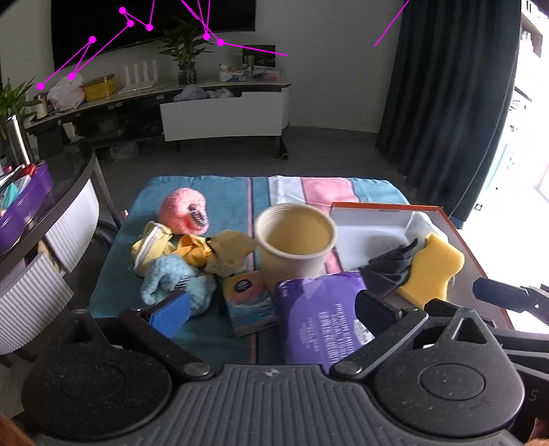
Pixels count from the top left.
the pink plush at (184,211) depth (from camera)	0.372 meters
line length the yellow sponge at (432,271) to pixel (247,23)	1.493 meters
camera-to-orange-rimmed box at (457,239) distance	0.361 meters
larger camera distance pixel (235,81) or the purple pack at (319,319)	pixel (235,81)
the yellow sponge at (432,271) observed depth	0.293 meters
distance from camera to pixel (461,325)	0.073 meters
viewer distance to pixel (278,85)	1.108 meters
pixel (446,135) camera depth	0.901 meters
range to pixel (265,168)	1.315 meters
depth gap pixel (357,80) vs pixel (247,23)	0.320 meters
